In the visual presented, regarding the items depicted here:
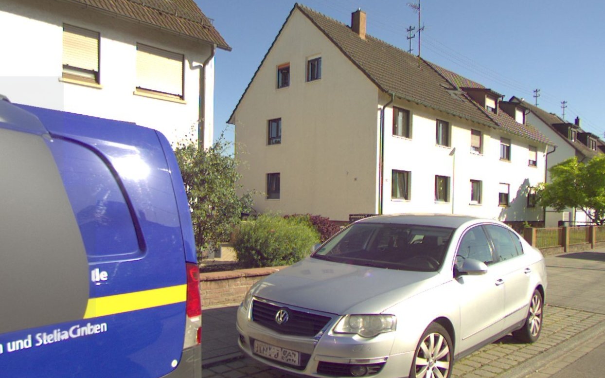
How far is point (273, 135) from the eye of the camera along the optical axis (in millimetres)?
25309

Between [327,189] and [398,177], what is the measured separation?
3.15m

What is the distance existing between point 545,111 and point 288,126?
102ft

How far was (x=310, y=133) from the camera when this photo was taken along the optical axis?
23386mm

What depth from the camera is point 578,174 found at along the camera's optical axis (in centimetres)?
3238

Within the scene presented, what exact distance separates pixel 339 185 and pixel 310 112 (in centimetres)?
378

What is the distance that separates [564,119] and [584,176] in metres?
22.9

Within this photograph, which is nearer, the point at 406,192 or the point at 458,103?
the point at 406,192

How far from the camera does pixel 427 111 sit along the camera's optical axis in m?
24.0

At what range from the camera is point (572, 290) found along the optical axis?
32.8 feet

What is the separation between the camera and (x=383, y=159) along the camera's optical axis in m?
21.1

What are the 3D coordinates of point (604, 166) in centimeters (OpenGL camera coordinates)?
(1811, 127, -3228)

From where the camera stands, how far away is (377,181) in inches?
825

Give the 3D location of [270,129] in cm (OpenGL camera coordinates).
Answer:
(-171, 298, -2549)

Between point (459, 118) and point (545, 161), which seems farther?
point (545, 161)

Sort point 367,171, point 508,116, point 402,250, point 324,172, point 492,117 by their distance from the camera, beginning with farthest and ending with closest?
1. point 508,116
2. point 492,117
3. point 324,172
4. point 367,171
5. point 402,250

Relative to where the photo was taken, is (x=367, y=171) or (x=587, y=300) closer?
(x=587, y=300)

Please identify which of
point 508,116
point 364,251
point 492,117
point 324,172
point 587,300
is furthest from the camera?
point 508,116

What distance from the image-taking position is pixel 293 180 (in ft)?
78.6

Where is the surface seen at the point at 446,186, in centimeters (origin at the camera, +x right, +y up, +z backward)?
(729, 11, -2623)

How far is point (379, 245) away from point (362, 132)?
15648 millimetres

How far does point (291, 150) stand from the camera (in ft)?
79.2

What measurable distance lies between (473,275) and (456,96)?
991 inches
